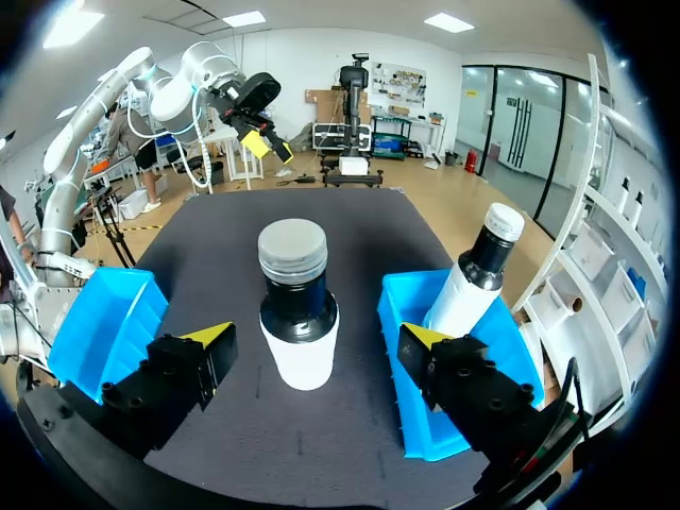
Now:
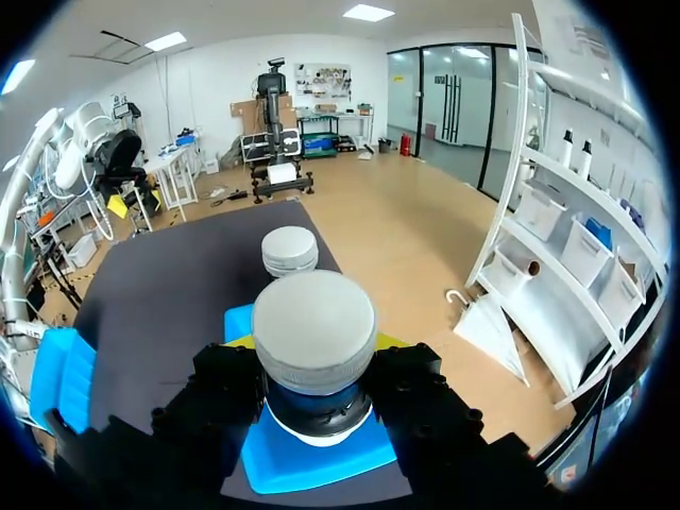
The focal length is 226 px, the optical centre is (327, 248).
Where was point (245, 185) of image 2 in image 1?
[313, 171]
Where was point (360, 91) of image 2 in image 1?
[433, 100]
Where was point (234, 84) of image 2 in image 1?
[311, 71]
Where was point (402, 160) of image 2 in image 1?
[465, 177]
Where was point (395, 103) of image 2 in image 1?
[466, 118]
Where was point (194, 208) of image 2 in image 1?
[260, 184]
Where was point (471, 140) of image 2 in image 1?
[534, 169]
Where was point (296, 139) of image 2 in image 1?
[368, 136]
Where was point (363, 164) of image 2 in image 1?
[429, 173]
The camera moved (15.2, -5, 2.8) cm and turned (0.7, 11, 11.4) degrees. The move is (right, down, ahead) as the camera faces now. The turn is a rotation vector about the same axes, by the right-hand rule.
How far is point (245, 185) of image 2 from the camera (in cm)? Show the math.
In image 1: (313, 171)
Lens distortion: small
Corrected for the turn = (313, 171) rotated by (-0.7, -11, -11.4) degrees = (253, 180)
Disparity in x = 253 - 245 = 8 px, too small to triangulate
Estimated depth ≈ 278.8 cm
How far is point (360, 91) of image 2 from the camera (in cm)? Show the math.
In image 1: (433, 100)
Lens distortion: too large to triangulate
Estimated depth ≈ 366.1 cm
